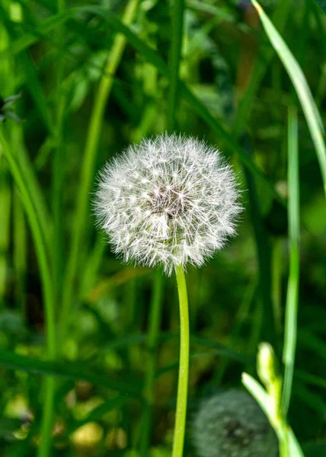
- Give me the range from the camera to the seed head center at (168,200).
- 278 millimeters.
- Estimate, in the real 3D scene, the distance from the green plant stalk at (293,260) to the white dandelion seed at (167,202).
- 42 millimeters.
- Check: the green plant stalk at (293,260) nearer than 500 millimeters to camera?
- Yes.
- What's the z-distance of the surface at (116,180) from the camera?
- 295 millimeters.
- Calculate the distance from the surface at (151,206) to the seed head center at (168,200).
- 6 millimeters.
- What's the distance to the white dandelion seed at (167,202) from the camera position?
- 278 millimeters.
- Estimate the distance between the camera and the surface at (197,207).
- 279 millimeters.
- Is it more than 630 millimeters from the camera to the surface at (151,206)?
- No.
